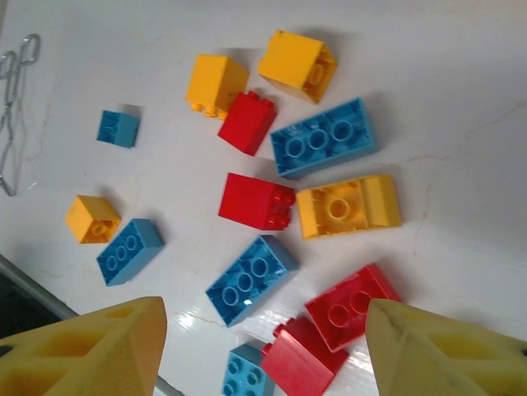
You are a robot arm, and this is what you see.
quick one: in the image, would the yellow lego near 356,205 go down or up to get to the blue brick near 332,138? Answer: up
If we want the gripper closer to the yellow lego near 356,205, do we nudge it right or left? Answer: right
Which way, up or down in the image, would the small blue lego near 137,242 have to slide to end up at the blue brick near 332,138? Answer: up
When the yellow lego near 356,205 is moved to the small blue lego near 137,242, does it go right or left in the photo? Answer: left
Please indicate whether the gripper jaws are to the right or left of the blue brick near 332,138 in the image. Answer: left
